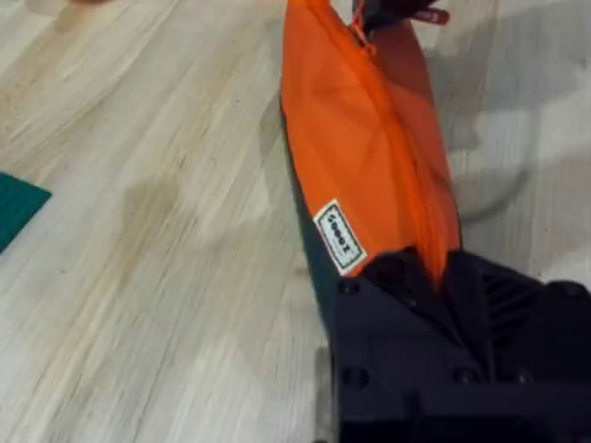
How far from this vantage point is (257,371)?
244mm

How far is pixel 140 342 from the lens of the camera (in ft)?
0.84

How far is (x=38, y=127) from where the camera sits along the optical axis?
33.9 cm

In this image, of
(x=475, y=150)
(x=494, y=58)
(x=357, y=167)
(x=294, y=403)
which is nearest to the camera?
(x=357, y=167)

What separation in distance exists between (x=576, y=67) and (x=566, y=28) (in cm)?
4.8

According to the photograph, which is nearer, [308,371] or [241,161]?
[308,371]

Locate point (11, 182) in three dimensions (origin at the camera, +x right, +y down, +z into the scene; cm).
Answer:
(-18.9, -2.6, 31.2)

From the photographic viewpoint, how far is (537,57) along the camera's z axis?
35.8cm

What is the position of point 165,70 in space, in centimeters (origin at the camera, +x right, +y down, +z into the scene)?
(-10.2, -11.9, 36.4)

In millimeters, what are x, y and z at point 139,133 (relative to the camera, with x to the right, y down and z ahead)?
(-112, -64, 333)

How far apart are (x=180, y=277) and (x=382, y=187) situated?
13.9 cm

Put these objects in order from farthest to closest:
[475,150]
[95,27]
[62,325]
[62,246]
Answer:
[95,27], [475,150], [62,246], [62,325]

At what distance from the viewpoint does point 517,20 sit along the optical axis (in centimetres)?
38.2

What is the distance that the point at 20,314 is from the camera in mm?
267

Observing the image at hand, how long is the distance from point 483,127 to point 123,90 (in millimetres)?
273

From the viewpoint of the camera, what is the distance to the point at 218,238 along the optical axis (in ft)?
0.94

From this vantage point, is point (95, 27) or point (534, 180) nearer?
point (534, 180)

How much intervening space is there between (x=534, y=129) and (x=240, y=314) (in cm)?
24.7

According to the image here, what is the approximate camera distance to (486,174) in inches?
11.89

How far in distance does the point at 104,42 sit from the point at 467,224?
32.4 centimetres

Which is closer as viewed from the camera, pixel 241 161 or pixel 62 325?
pixel 62 325

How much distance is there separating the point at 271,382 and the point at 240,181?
134 millimetres

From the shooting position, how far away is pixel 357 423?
0.09 meters
